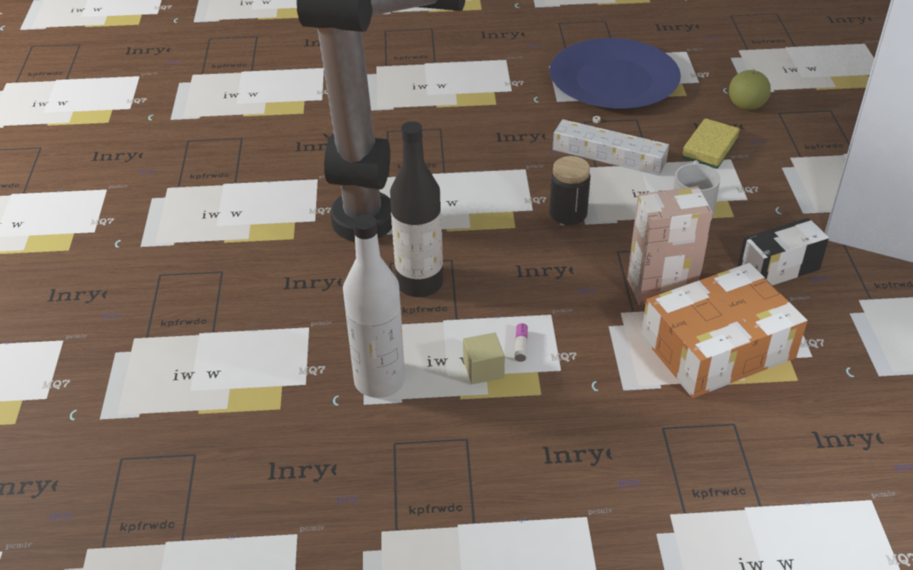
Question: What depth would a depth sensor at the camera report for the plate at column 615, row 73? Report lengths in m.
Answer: 2.19

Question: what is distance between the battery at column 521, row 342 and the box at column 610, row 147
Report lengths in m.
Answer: 0.50

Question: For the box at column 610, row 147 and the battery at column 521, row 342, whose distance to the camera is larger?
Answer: box

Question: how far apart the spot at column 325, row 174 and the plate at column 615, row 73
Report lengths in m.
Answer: 0.74

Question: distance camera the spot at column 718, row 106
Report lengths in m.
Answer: 2.10

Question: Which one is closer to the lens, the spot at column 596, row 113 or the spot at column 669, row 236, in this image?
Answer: spot at column 669, row 236

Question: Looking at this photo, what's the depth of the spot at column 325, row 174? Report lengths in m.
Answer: 1.75

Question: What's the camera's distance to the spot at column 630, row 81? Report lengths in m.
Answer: 2.16

